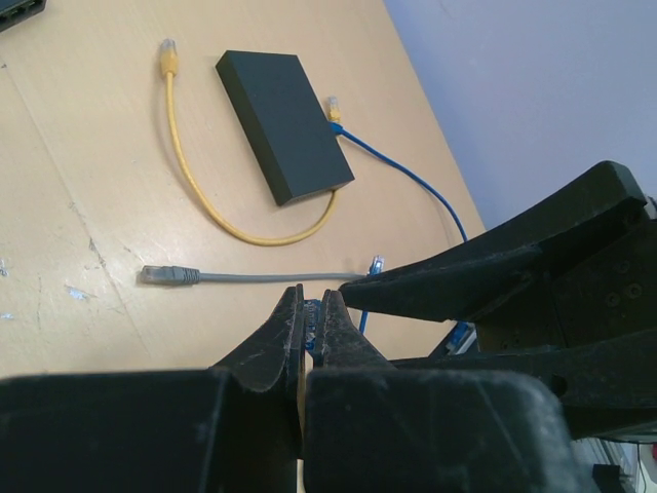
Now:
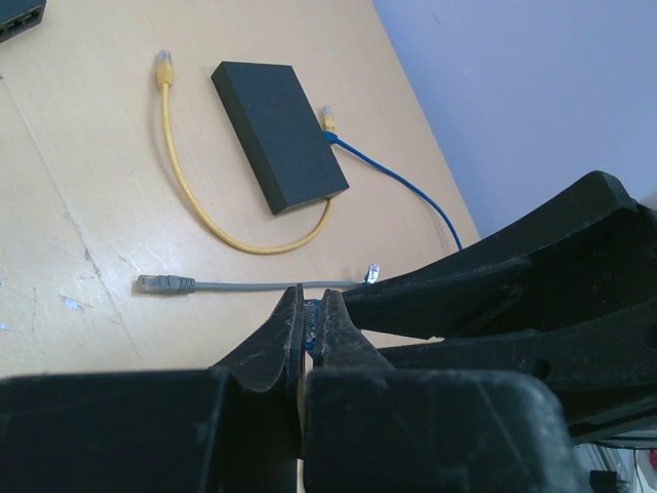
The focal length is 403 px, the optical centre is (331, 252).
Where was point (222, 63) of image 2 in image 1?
[226, 52]
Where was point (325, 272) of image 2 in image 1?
[329, 264]
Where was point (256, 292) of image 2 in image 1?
[260, 283]
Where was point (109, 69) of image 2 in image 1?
[113, 57]
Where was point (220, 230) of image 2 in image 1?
[224, 221]
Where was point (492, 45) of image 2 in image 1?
[500, 35]
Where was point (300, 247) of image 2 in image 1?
[305, 238]
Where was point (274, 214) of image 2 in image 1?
[279, 205]
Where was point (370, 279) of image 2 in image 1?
[374, 270]
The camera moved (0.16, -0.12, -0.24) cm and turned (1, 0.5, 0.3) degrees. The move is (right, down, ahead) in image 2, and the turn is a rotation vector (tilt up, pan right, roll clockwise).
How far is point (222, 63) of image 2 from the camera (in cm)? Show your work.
Match in image 1: (226, 52)
Lens distortion: small
Corrected for the turn = (226, 52) rotated by (-1, -0.5, -0.3) degrees = (222, 61)
Parallax in y = 61 - 63 = -2 px, too small to triangulate
Depth ≈ 39.1 cm
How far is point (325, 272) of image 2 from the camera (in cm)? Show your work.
Match in image 1: (329, 264)
Lens distortion: small
Corrected for the turn = (329, 264) rotated by (-1, -0.5, -0.3) degrees = (326, 271)
Parallax in x = 326 - 325 = 1 px, too small to triangulate
Depth ≈ 44.0 cm
